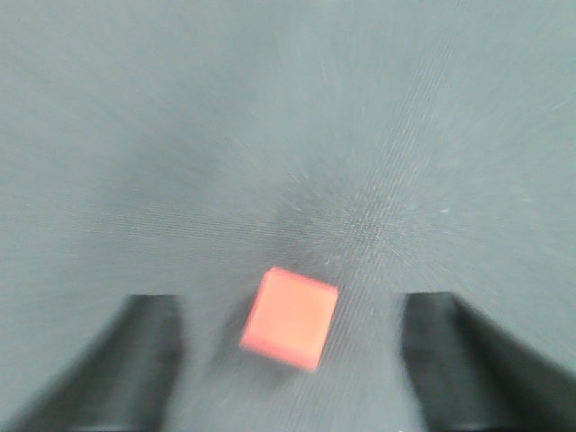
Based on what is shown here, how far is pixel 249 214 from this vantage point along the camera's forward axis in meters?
0.287

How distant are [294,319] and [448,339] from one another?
133 mm

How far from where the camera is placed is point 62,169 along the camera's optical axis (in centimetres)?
29.7

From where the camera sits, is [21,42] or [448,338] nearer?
[448,338]

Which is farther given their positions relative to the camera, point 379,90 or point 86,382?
point 379,90

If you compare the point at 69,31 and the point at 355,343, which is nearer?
the point at 355,343

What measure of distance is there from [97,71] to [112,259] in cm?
14.5

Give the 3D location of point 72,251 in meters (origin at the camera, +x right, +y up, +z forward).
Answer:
(-0.133, -0.031, 0.276)

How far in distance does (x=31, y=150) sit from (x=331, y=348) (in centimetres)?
23.4

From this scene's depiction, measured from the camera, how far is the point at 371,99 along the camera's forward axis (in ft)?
1.063

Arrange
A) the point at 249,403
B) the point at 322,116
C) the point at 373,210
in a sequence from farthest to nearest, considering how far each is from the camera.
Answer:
the point at 322,116, the point at 373,210, the point at 249,403

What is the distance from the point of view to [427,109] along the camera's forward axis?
321mm

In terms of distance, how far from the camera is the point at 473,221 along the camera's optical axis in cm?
28.8

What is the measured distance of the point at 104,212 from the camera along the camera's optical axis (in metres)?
0.286

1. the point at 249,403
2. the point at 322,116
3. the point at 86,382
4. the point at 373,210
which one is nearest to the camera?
the point at 86,382

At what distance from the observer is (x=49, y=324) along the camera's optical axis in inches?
10.20

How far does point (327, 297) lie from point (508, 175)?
163 mm

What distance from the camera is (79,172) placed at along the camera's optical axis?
29.6 cm

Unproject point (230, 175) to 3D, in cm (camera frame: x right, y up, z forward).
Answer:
(-3.8, 1.7, 29.8)

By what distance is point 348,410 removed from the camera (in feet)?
0.800

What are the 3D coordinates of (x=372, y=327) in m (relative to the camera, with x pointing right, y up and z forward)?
(0.049, -0.074, 0.261)

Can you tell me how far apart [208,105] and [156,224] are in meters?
0.095

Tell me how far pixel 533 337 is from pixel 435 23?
23.8cm
